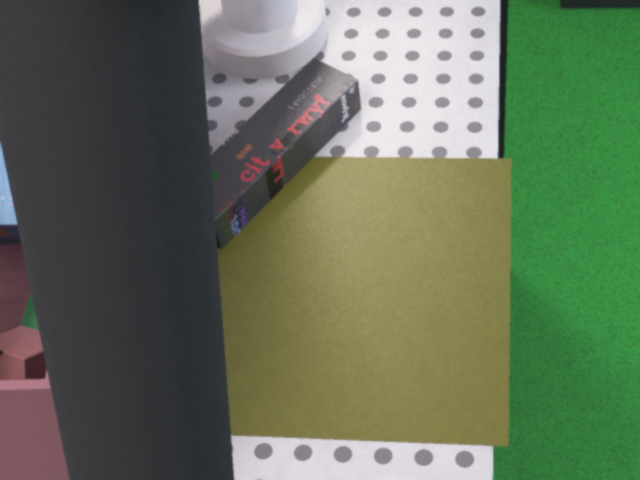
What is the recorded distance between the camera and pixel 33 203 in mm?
390

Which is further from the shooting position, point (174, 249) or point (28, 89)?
point (174, 249)

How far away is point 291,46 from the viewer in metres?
1.10

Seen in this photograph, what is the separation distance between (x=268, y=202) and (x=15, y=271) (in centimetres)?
20.6

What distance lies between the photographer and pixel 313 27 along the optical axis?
1111 mm

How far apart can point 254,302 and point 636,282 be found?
97.3cm

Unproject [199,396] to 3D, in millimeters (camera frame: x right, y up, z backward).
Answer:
(-42, -55, -452)

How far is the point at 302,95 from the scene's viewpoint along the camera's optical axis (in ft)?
3.46

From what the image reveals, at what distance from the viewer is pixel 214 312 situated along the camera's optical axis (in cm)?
44.2

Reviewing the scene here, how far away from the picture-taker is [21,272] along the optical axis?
1.01m

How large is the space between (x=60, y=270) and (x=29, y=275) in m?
0.03

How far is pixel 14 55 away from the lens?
354 millimetres

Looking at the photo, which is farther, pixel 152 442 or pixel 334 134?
pixel 334 134

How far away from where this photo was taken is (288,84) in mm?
1065

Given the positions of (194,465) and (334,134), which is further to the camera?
(334,134)

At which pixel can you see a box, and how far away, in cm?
(279, 143), 102.5 cm

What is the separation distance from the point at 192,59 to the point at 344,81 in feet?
2.27

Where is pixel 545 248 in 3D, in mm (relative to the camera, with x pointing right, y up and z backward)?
(326, -12, -1868)
